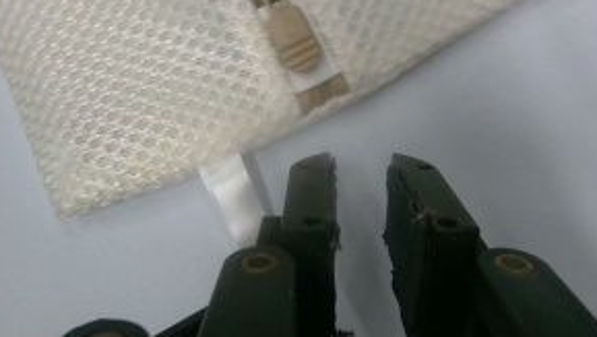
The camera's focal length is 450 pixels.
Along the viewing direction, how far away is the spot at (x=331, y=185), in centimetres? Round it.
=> 9
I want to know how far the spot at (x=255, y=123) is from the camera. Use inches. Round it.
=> 5
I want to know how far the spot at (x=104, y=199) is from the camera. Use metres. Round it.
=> 0.13
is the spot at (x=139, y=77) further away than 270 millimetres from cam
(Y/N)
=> N
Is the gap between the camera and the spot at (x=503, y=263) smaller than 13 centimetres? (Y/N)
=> Y
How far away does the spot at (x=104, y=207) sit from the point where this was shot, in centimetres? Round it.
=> 14
